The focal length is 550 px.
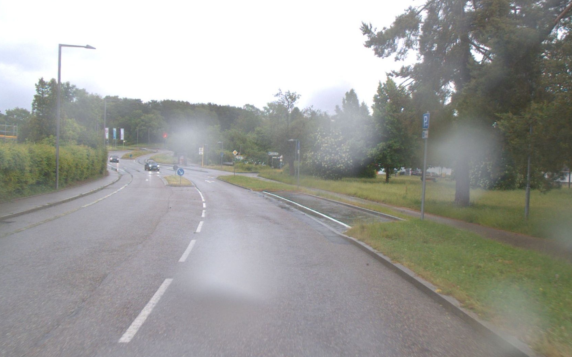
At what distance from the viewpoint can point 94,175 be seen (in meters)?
51.3

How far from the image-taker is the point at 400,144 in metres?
48.9

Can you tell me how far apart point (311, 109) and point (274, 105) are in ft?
17.6

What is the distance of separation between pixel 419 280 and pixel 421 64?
1749 cm

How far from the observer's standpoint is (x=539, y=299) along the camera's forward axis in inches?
255

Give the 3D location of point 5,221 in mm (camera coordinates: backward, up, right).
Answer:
(-16219, -1196, -8199)

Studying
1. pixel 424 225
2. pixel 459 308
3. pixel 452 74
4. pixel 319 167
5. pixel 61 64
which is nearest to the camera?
pixel 459 308

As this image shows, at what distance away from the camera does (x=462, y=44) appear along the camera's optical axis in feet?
67.7

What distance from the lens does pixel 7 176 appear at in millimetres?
23846

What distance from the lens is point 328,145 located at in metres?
49.2

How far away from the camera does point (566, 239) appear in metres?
13.4

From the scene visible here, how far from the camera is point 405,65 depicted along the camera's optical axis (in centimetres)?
2409

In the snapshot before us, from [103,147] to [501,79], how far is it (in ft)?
172

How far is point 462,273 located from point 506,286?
2.34ft

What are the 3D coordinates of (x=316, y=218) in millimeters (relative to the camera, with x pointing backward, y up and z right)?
(-17588, -1215, 980)

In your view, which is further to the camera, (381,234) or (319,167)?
(319,167)

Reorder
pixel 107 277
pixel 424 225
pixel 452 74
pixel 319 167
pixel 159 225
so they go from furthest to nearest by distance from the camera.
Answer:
pixel 319 167 > pixel 452 74 > pixel 159 225 > pixel 424 225 > pixel 107 277

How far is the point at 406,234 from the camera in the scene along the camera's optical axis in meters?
12.1

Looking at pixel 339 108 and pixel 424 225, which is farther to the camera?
pixel 339 108

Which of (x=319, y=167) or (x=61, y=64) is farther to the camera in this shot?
(x=319, y=167)

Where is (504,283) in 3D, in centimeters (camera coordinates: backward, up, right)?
(-744, -136, 295)

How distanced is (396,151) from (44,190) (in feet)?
100

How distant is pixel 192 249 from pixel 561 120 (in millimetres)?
8010
